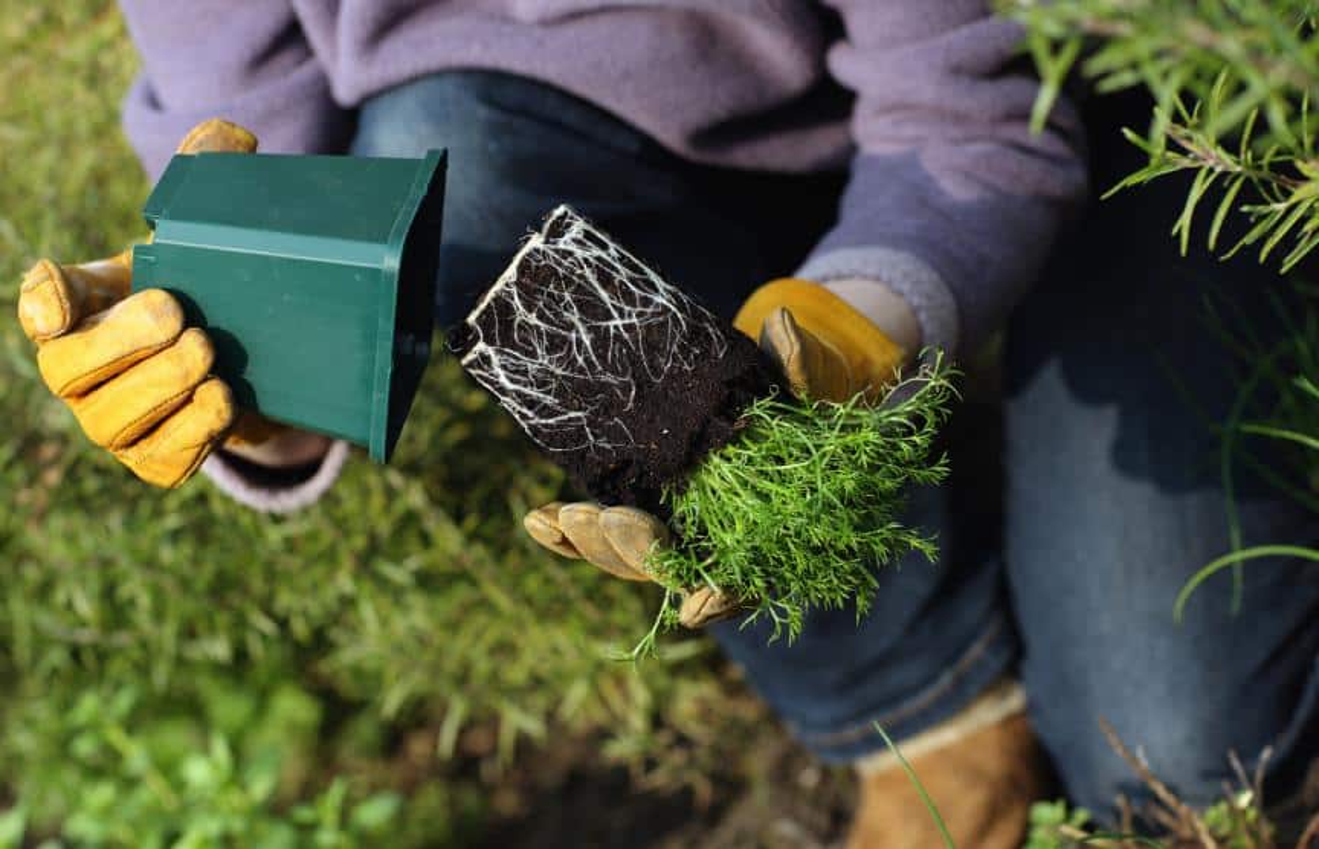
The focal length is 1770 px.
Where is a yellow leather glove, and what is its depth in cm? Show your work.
Position in the image: (806, 367)
Edges: (596, 565), (855, 312)
Apparent size = √((855 - 596)² + (565 - 312)²) = 362 px
Real size ≈ 14.5 cm
Distance from the camera = focal length · real size / apparent size = 1770 · 14.5 / 362 = 70.9 cm
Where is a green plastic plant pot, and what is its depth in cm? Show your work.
Position in the image: (304, 280)
Edges: (176, 158), (414, 387)
Apparent size = √((414 - 176)² + (387 - 158)²) = 330 px
Real size ≈ 13.3 cm
Distance from the camera = focal length · real size / apparent size = 1770 · 13.3 / 330 = 71.3 cm
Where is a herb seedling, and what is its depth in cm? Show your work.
Position in the image: (699, 428)
Edges: (489, 290), (928, 556)
Apparent size = √((928 - 489)² + (556 - 290)²) = 513 px
Real size ≈ 20.0 cm
Distance from the camera = focal length · real size / apparent size = 1770 · 20.0 / 513 = 69.0 cm
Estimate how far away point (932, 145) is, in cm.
83.1
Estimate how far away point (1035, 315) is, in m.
0.98
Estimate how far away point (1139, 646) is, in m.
0.93
